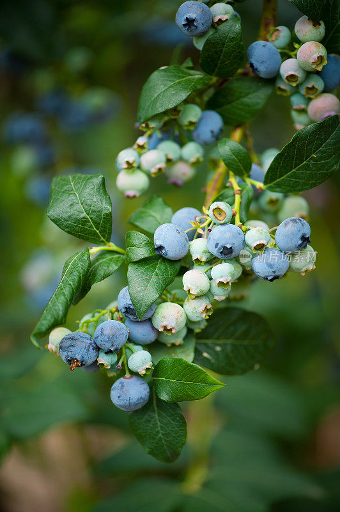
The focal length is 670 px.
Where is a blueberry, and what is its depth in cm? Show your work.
Position in the image: (78, 349)
Opposite edges: (59, 345), (97, 354)
Apparent size = √((97 - 59)² + (354 - 345)²) = 39 px
True size ≈ 1.5 cm
Distance from the camera = focal length × true size / apparent size = 670 × 1.5 / 39 = 25.8 cm
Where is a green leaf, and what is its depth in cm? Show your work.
Position in the image: (62, 294)
Opposite edges: (36, 345), (88, 249)
Apparent size = √((88 - 36)² + (345 - 249)²) = 109 px
True size ≈ 4.1 cm
Distance from the camera = focal length × true size / apparent size = 670 × 4.1 / 109 = 25.2 cm
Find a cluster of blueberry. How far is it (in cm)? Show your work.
Position in the image: (167, 149)
Opposite edges: (117, 186), (216, 113)
Apparent size = √((216 - 117)² + (186 - 113)²) = 123 px
True size ≈ 5.5 cm
Distance from the camera = focal length × true size / apparent size = 670 × 5.5 / 123 = 30.0 cm
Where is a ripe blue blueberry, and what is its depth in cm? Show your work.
Position in the image: (130, 393)
Opposite edges: (110, 398), (148, 388)
Apparent size = √((148 - 110)² + (398 - 388)²) = 39 px
True size ≈ 1.5 cm
Distance from the camera = focal length × true size / apparent size = 670 × 1.5 / 39 = 25.8 cm
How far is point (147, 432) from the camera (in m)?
0.274
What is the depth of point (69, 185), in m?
0.285
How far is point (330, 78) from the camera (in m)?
0.287
